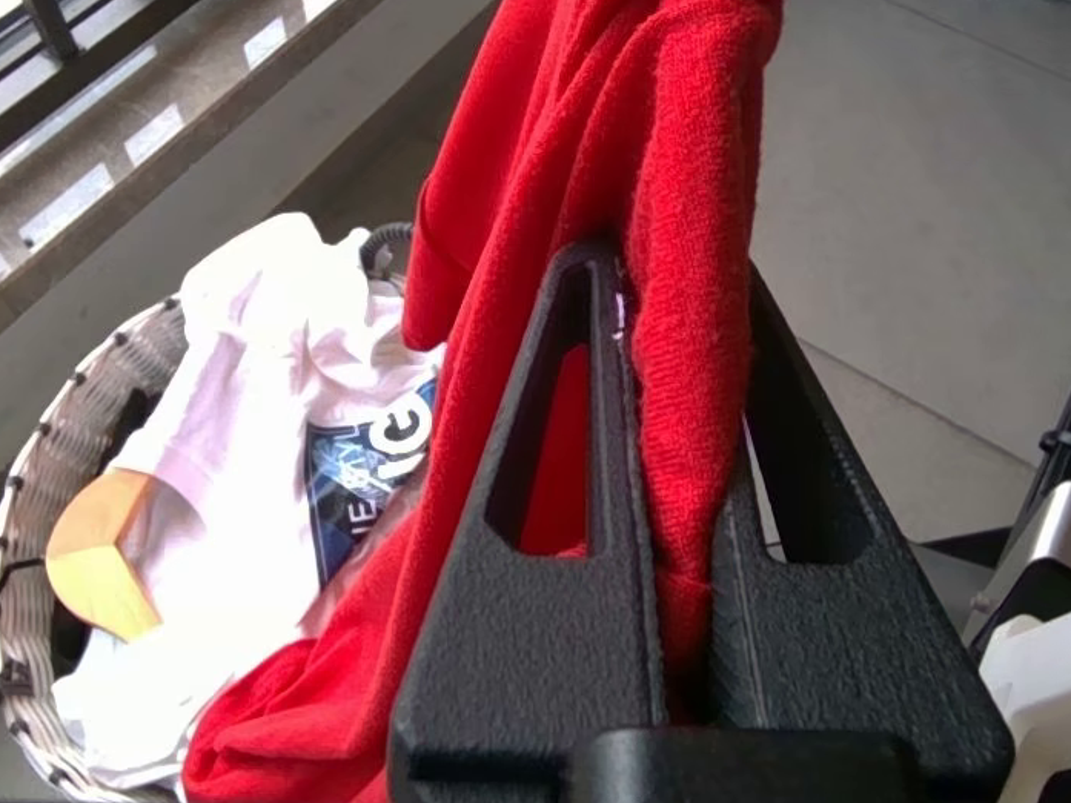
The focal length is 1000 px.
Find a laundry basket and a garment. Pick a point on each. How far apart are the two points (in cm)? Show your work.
Laundry basket: at (123, 369), depth ≈ 72.1 cm
Garment: at (281, 441), depth ≈ 67.2 cm
Gap in the image plane ≈ 13.7 cm
Depth gap = 72.1 - 67.2 = 4.9 cm
Distance = √(gap in the image plane² + depth gap²) = √(13.7² + 4.9²) = 14.5 cm
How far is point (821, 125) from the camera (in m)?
1.323
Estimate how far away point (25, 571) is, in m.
0.634
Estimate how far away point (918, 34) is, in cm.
142.9
